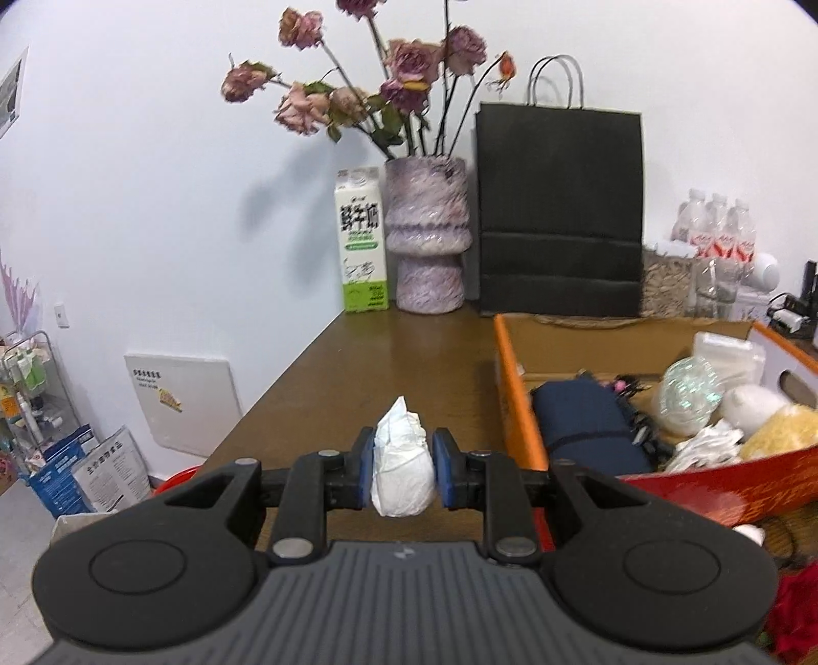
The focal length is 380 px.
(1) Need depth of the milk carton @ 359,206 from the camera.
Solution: 57.1 centimeters
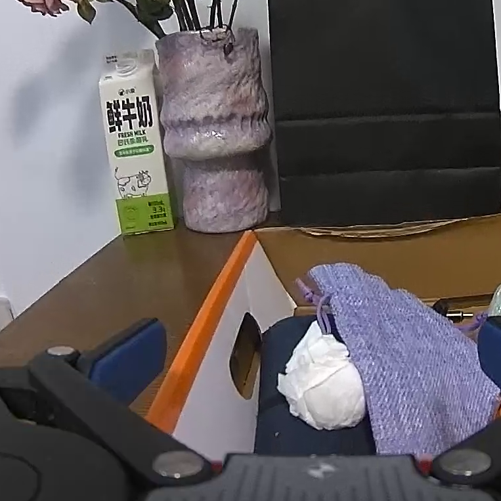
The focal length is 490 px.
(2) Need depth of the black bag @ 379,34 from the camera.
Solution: 52.0 centimeters
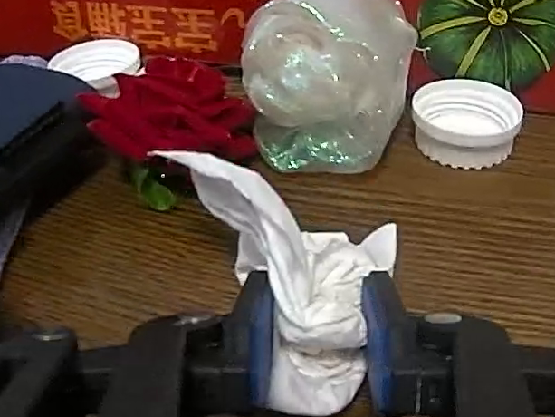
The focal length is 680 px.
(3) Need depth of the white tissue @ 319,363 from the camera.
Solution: 12.9 centimeters
